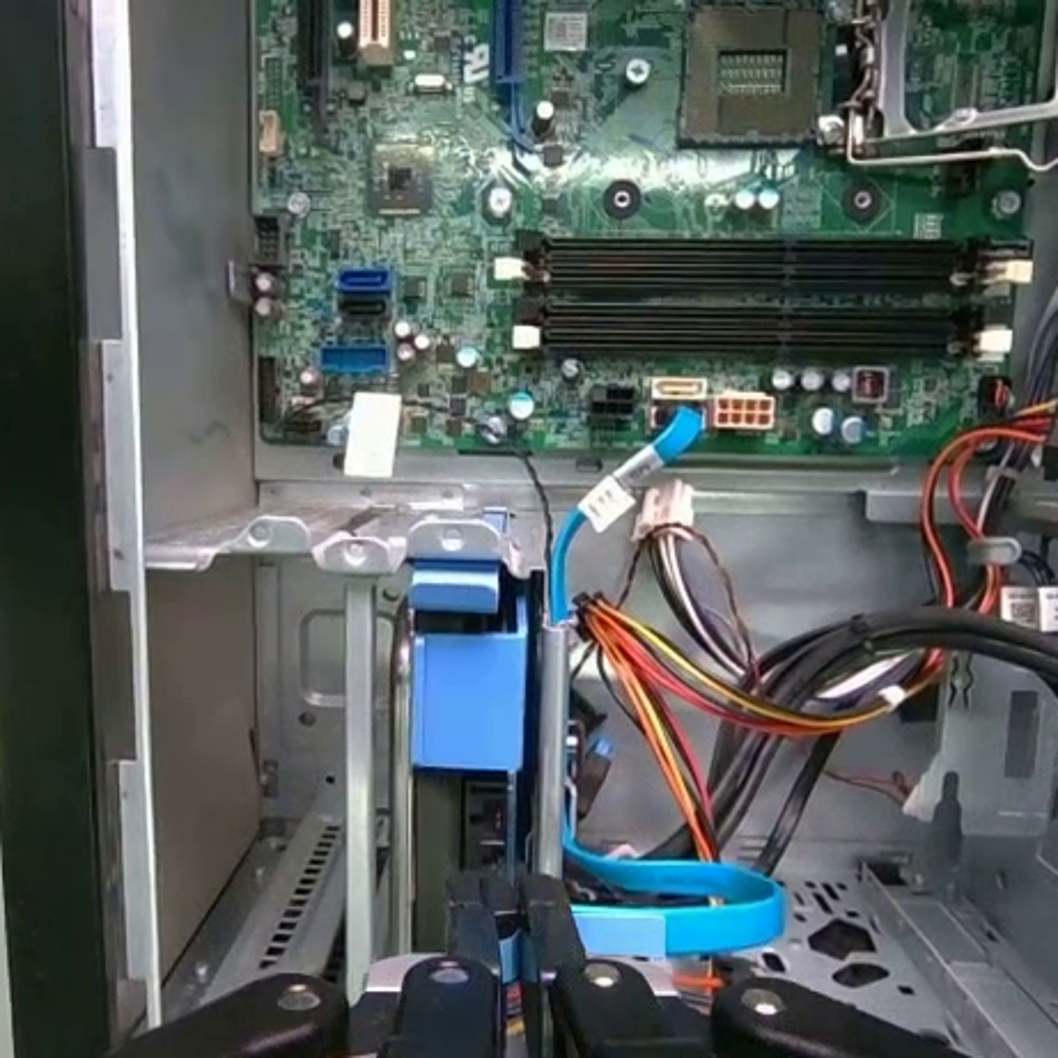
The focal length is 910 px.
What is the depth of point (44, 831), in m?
0.165
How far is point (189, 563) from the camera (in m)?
0.173
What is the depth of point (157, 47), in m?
0.229
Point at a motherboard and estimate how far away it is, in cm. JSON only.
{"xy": [551, 219], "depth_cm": 29.1}
